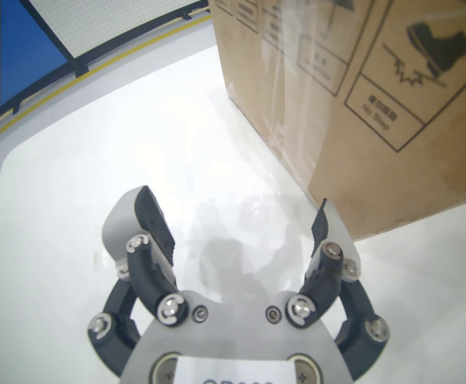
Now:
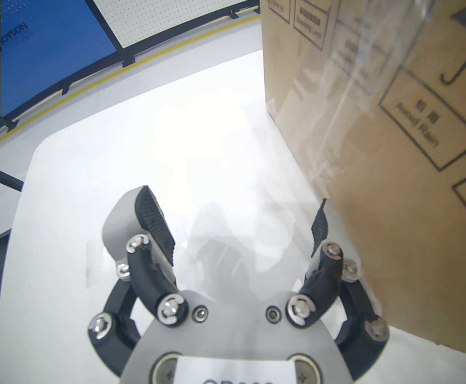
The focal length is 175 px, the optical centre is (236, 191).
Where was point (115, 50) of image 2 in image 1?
[66, 60]
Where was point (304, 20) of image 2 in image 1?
[242, 12]
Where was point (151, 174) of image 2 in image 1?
[130, 165]
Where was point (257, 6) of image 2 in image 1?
[208, 6]
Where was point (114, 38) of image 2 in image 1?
[64, 48]
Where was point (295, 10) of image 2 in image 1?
[235, 5]
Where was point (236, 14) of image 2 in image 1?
[189, 15]
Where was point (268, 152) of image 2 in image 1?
[234, 130]
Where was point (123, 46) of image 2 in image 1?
[74, 56]
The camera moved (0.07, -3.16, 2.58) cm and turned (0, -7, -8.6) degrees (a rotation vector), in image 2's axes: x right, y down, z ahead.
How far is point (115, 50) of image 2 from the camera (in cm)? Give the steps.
Same point in image 1: (66, 60)
Lens distortion: too large to triangulate
Depth by eye ≈ 157.1 cm
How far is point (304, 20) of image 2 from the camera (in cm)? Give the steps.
Same point in image 1: (242, 12)
Lens distortion: too large to triangulate
Depth by eye ≈ 8.6 cm
